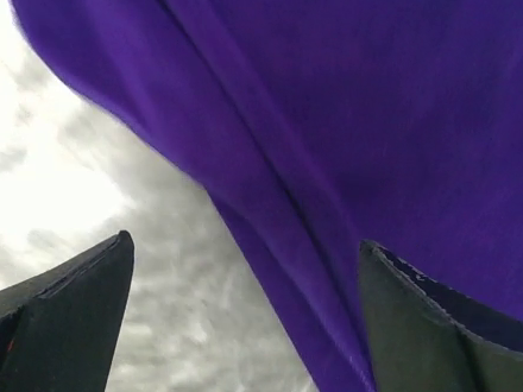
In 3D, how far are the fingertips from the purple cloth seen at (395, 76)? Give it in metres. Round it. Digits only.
0.13
